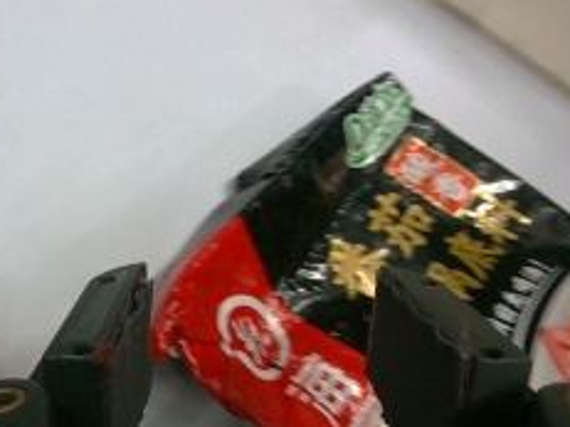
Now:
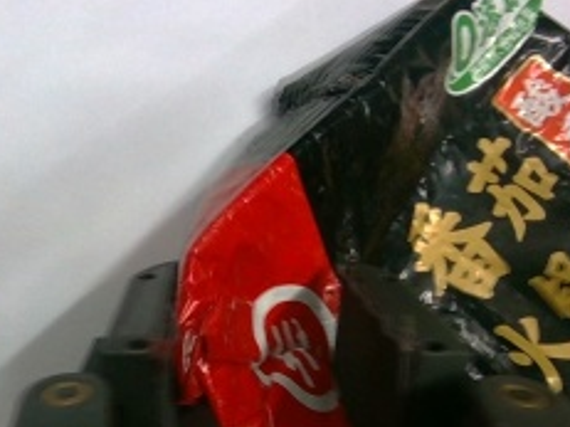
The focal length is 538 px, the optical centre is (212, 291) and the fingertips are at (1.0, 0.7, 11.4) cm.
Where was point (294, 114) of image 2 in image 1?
[246, 191]
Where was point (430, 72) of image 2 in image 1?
[332, 156]
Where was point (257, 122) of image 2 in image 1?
[224, 200]
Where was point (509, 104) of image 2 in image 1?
[396, 170]
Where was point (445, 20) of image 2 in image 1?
[340, 122]
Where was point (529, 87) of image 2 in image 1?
[409, 158]
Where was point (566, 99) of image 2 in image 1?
[435, 165]
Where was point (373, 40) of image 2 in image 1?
[297, 137]
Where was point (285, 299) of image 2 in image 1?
[240, 304]
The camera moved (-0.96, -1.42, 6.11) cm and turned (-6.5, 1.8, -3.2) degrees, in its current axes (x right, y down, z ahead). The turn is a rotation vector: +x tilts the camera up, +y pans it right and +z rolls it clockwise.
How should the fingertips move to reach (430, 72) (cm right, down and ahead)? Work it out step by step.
In image 1: (332, 156)
Lens distortion: small
Corrected for the turn = (332, 156) rotated by (6.5, -1.8, 3.2) degrees = (328, 97)
Disparity in x = 328 - 430 = -102 px
Pixels from centre = 328 - 212 = 116 px
Depth = (focal length · move right - pixels from centre · move ahead) / disparity = (538 · (-0.96) - 116 · 6.11) / (-102) = (-516.48 - 708.76) / (-102) = -1225.24 / (-102) = 12.0 cm
Right of the camera = (x - centre x) · depth / focal length = (430 - 212) · 12.0 / 538 = 4.9 cm
Down from the camera = (y - centre y) · depth / focal length = (72 - 291) · 12.0 / 538 = -4.9 cm
From the fingertips = (right, down, depth) - fingertips = (4.9, -4.9, 12.0) - (1.0, 0.7, 11.4) = (3.9, -5.6, 0.6) cm
Between the fingers? no
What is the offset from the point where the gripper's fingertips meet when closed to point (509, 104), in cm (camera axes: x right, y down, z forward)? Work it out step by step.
In image 1: (396, 170)
Lens distortion: small
Corrected for the turn = (396, 170) rotated by (6.5, -1.8, 3.2) degrees = (391, 116)
Disparity in x = 391 - 509 = -118 px
Pixels from centre = 391 - 212 = 179 px
Depth = (focal length · move right - pixels from centre · move ahead) / disparity = (538 · (-0.96) - 179 · 6.11) / (-118) = (-516.48 - 1093.69) / (-118) = -1610.17 / (-118) = 13.6 cm
Right of the camera = (x - centre x) · depth / focal length = (509 - 212) · 13.6 / 538 = 7.5 cm
Down from the camera = (y - centre y) · depth / focal length = (104 - 291) · 13.6 / 538 = -4.7 cm
From the fingertips = (right, down, depth) - fingertips = (7.5, -4.7, 13.6) - (1.0, 0.7, 11.4) = (6.5, -5.4, 2.2) cm
Between the fingers? no
